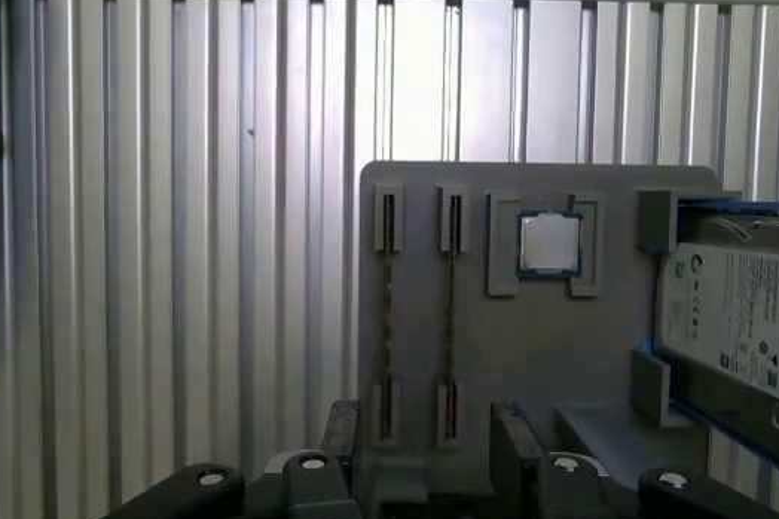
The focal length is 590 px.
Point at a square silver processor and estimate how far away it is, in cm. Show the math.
Pixel: (550, 237)
Endpoints: (550, 213), (550, 274)
Size in pixels = 274 - 213 = 61 px
True size ≈ 3.4 cm
Distance from the camera = focal length × true size / size in pixels = 590 × 3.4 / 61 = 32.9 cm
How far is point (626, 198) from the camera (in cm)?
33.6
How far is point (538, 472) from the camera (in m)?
0.11
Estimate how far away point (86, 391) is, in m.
0.35
